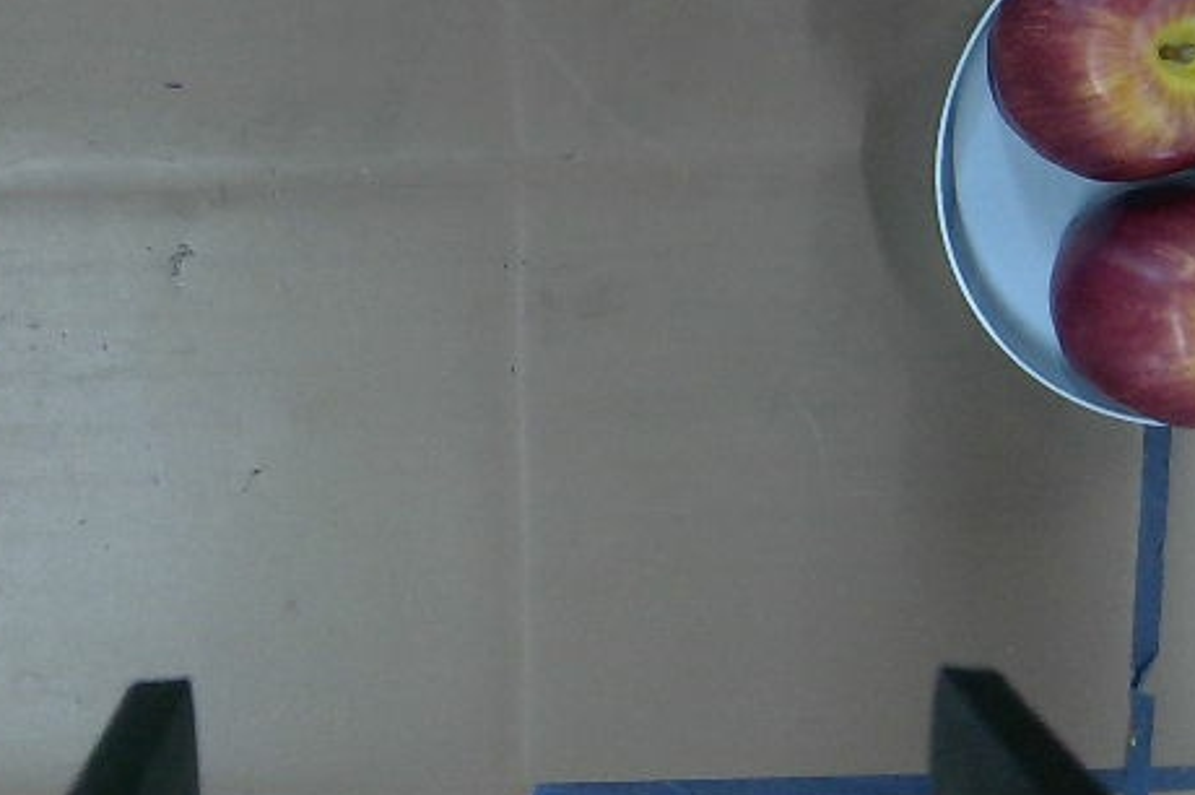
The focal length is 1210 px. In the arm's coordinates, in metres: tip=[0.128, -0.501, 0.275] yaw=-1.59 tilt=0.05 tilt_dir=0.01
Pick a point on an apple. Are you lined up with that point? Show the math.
Apple: pixel (1133, 45)
Where the gripper would land: (505, 383)
Gap right in the image ~ 0.182 m
Gap up in the image ~ 0.107 m
Image right, in the arm's axes = (cos(yaw), sin(yaw)) = (cos(-1.59), sin(-1.59)) = (-0.019, -1.000)
Image up, in the arm's axes = (-sin(yaw), cos(yaw)) = (1.000, -0.019)
Move = gap right * image right + gap up * image up = 0.182 * (-0.019, -1.000) + 0.107 * (1.000, -0.019) = (0.104, -0.184) m
Target = tip + move = (0.128, -0.501) + (0.104, -0.184) = (0.232, -0.685) m
Length of the move = sqrt(0.104**2 + (-0.184)**2) = 0.211 m
Lined up (within 0.02 m)? 0.211 >= 0.02, so no
